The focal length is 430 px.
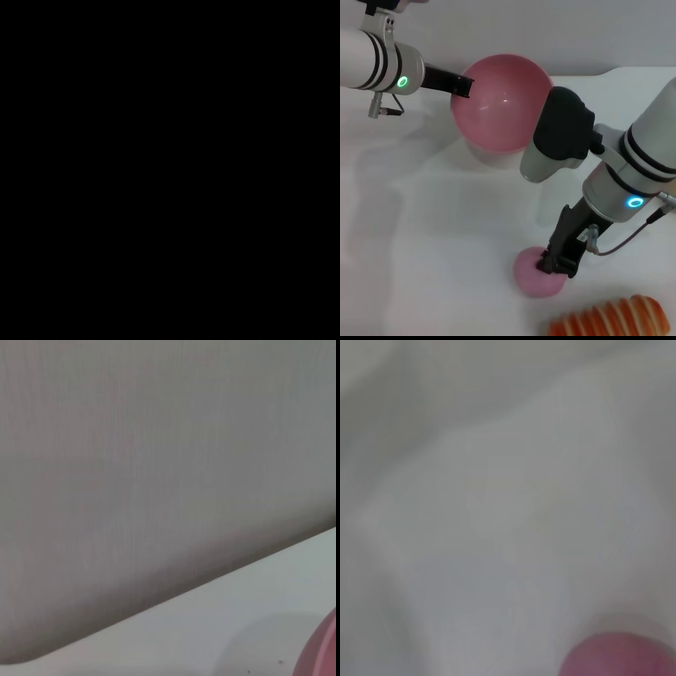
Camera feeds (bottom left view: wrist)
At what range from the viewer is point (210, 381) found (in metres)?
0.245

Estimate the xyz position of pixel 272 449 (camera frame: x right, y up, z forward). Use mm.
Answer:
(76, 43, 312)

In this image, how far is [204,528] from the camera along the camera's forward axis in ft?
1.094

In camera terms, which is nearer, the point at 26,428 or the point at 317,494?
the point at 26,428

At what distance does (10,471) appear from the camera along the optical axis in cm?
22.1

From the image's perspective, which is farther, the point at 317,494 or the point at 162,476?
the point at 317,494

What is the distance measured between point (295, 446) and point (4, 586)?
0.227 m

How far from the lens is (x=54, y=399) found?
207 mm

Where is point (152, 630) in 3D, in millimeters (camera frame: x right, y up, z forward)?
(-11, -88, 306)

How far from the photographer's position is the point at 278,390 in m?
0.277

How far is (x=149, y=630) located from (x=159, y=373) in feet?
0.585

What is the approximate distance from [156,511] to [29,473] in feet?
0.312

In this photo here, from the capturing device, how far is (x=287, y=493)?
360 millimetres

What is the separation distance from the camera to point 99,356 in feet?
0.670

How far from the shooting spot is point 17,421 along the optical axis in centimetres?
20.6

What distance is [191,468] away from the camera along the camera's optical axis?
0.283m

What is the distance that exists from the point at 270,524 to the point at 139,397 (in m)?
0.198

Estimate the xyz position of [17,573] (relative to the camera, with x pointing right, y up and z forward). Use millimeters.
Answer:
(-93, -41, 269)

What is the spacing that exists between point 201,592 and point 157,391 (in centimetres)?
16.6

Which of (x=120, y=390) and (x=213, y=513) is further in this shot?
(x=213, y=513)

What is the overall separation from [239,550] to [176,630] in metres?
0.106
